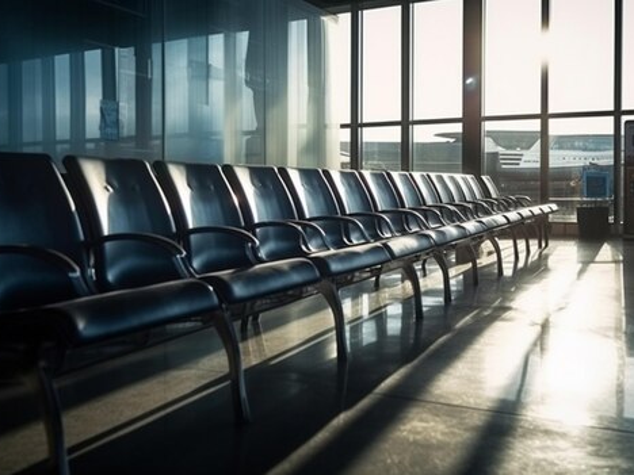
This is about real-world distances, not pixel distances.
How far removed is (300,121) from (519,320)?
527 centimetres

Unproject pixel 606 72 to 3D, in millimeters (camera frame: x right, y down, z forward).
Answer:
(4085, -2337, 9576)

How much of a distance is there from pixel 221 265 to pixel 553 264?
451 cm

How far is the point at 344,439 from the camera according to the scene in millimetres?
1851

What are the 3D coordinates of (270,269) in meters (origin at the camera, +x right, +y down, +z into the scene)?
(-0.16, 0.11, 2.26)

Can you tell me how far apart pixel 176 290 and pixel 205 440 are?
1.42 feet

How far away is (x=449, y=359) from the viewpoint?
2.77 m

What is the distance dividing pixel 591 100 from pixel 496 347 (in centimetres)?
779

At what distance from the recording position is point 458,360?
2743 millimetres

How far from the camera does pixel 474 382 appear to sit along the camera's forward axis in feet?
7.99

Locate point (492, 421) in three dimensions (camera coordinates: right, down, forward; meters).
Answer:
(0.52, 0.55, 2.00)

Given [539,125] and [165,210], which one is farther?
[539,125]

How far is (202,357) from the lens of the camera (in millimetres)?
2858

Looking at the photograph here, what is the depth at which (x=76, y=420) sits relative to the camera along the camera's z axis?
204cm

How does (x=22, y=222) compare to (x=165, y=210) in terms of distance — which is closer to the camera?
(x=22, y=222)

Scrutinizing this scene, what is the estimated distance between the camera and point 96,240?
2.16 metres

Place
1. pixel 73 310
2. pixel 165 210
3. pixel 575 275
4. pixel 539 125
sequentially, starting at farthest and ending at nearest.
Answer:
pixel 539 125 → pixel 575 275 → pixel 165 210 → pixel 73 310

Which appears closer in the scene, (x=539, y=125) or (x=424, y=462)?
(x=424, y=462)

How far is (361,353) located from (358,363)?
0.17 m

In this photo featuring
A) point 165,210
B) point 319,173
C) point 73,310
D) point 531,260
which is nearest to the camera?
point 73,310

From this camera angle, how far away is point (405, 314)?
380 cm

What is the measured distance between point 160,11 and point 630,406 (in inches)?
215

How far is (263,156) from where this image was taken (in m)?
7.46
